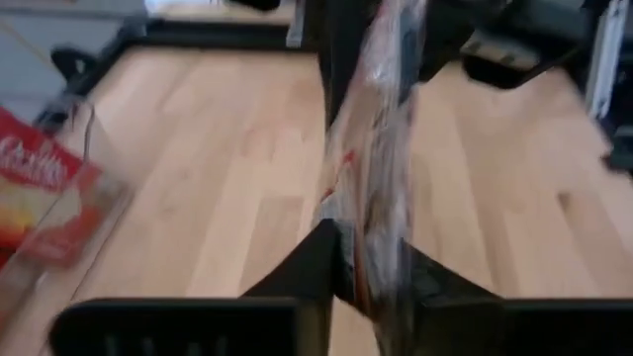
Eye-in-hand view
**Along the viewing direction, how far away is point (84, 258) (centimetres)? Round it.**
About 31 centimetres.

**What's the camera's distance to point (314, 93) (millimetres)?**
469 millimetres.

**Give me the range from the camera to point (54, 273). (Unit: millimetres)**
It's 304 millimetres away.

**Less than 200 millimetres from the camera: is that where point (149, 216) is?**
No.

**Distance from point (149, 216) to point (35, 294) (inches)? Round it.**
~5 inches

